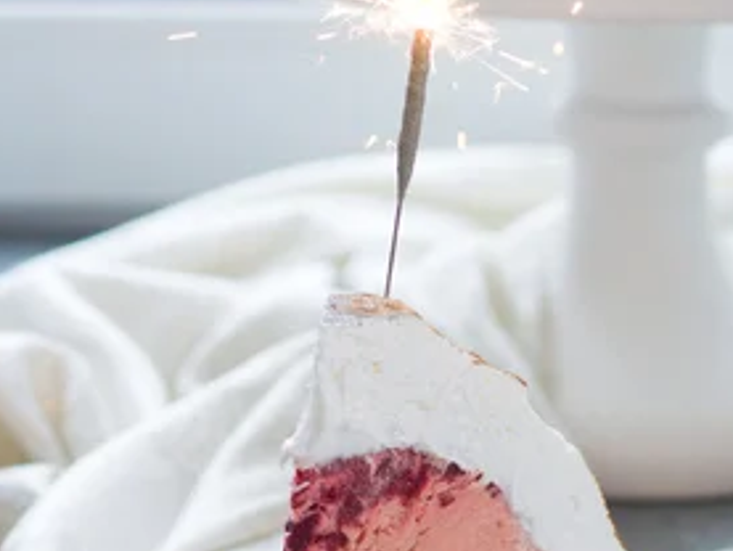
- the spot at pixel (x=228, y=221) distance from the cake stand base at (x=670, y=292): 20.9 cm
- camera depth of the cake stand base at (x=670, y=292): 120.4 cm
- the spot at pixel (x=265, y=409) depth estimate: 113.7 cm
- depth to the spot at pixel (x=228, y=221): 135.9 cm
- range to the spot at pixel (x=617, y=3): 106.4 cm
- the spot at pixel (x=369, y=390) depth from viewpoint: 87.4 cm
